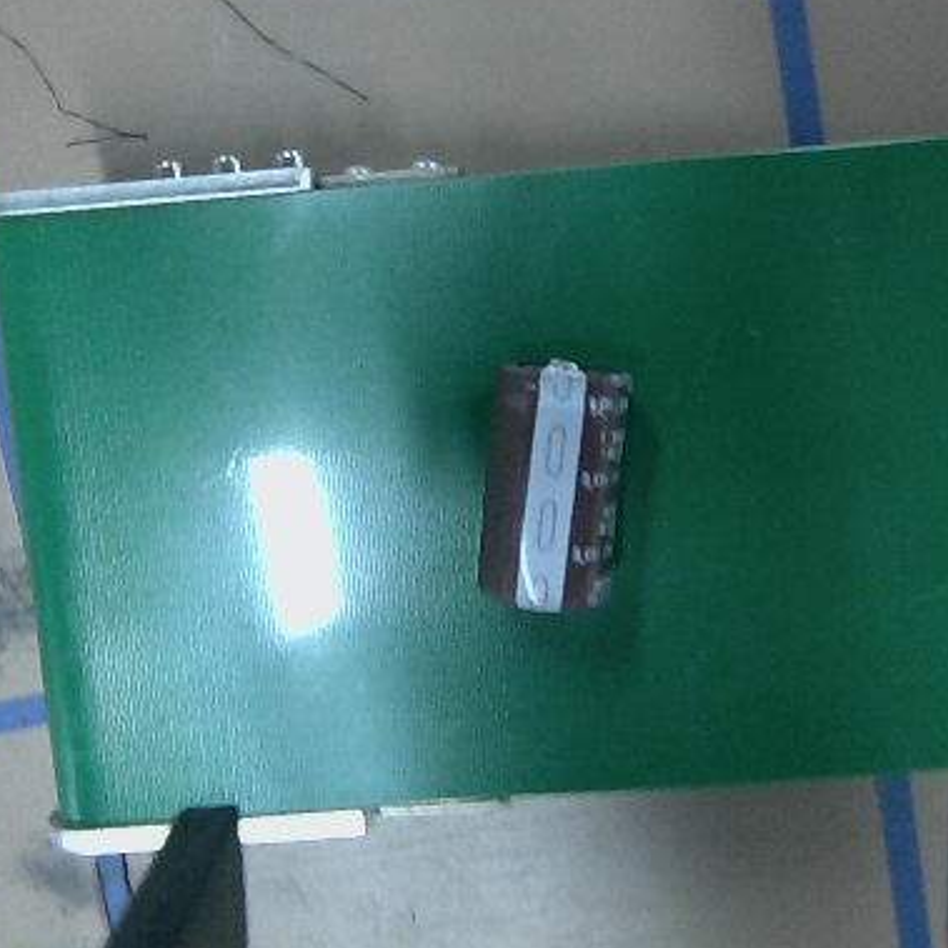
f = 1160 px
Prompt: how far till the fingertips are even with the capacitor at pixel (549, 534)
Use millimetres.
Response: 98 mm.

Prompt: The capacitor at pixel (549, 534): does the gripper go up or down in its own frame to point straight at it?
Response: Up.

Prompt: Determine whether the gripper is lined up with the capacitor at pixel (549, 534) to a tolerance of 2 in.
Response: yes

